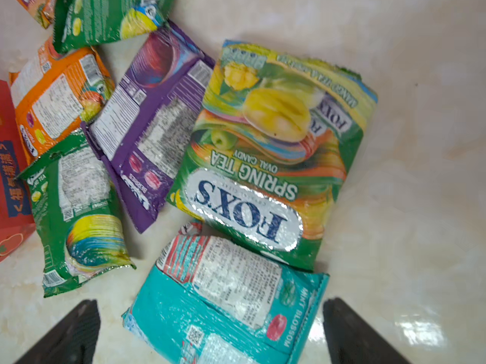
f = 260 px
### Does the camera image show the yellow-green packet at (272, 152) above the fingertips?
Yes.

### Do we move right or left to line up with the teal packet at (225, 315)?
Right.

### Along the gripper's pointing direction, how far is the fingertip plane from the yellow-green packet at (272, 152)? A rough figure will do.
11 centimeters.

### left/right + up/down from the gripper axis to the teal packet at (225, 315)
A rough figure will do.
Right: 1 centimeter; down: 9 centimeters.

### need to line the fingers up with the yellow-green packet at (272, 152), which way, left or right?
Right.

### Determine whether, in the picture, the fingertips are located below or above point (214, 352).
In the picture, the fingertips are above point (214, 352).

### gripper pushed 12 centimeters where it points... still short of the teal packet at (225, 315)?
No.

